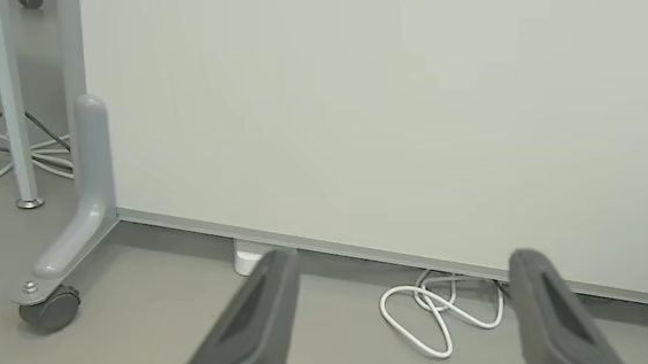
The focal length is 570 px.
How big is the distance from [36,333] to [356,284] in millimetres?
432

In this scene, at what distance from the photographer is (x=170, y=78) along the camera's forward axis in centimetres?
77.7

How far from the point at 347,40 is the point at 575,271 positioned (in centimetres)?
47.9

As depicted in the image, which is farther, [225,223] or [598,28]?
[225,223]

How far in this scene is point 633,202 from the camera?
74.3 cm

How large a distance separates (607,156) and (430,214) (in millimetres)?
259

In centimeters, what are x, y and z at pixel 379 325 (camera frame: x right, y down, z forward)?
(8.2, 21.1, 81.1)

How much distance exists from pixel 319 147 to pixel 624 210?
44.4 centimetres

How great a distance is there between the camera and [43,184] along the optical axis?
1.072 m

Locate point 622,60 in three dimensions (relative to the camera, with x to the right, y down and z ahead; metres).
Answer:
(0.370, -0.155, 0.661)

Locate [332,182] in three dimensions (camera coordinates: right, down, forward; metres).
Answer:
(0.015, 0.000, 0.806)

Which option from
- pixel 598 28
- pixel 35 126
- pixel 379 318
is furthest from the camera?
pixel 35 126

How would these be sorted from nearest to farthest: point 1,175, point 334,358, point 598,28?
point 598,28 < point 334,358 < point 1,175

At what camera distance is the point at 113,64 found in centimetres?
78.0

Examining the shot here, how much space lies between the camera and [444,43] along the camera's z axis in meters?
0.692

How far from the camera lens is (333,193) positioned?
81.5 cm

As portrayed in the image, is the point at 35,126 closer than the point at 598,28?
No

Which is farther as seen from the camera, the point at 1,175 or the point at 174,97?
the point at 1,175

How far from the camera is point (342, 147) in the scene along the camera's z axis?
0.780 metres

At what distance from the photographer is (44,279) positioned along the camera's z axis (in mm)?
743

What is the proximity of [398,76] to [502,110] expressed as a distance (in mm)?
143

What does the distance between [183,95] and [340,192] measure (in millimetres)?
242

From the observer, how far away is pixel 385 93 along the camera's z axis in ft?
2.408
